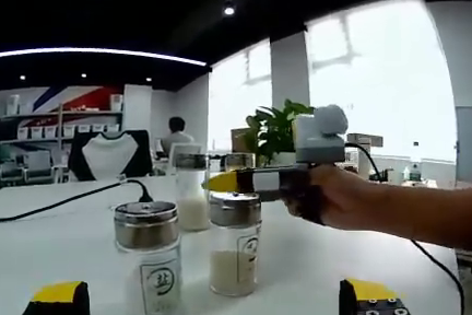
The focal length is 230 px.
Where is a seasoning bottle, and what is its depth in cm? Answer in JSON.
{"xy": [236, 212], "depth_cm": 18.1}
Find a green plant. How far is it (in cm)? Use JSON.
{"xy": [270, 136], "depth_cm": 97.8}
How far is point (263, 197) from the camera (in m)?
0.28
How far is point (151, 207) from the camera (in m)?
0.15
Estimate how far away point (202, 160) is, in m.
0.35
